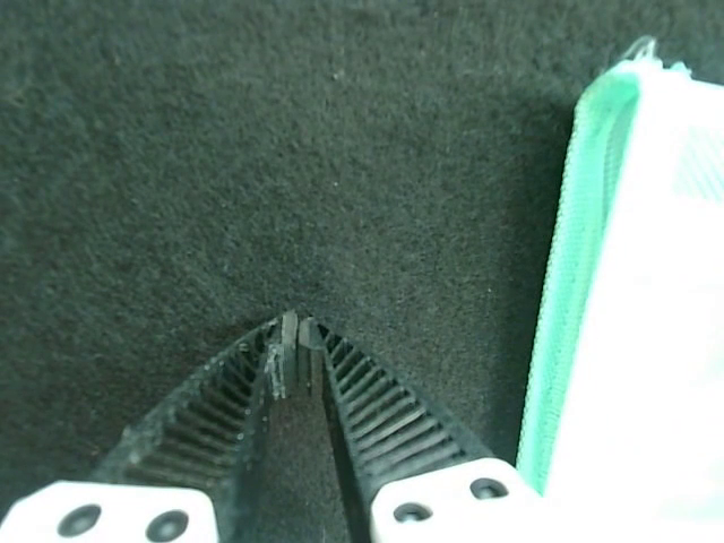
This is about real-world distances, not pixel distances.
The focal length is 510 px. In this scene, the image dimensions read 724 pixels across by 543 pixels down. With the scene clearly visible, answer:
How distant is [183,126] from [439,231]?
0.265 ft

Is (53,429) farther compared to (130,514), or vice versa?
(53,429)

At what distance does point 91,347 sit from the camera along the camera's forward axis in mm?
158

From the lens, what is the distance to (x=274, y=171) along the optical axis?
150mm

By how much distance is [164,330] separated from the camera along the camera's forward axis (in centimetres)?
15.7

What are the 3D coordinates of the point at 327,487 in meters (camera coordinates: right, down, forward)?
(-0.012, 0.073, 0.173)

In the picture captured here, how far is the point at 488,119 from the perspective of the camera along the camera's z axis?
0.149m

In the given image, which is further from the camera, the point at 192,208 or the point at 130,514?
the point at 192,208

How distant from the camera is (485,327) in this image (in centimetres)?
16.5

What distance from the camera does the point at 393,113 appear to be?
147mm

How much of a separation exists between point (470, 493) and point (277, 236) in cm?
9.7

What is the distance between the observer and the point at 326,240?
15.4cm

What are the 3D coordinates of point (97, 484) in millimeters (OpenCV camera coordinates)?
(-39, 32, 76)

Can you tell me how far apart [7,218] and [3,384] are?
52 millimetres

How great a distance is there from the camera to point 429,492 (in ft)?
0.254

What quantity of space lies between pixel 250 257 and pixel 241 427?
0.222ft

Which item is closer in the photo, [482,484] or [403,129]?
[482,484]

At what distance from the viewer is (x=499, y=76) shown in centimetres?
14.7

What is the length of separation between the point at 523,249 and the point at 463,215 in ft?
0.073

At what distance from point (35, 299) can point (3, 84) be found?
6.2 centimetres

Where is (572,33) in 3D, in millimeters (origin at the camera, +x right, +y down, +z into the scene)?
(60, -67, 145)
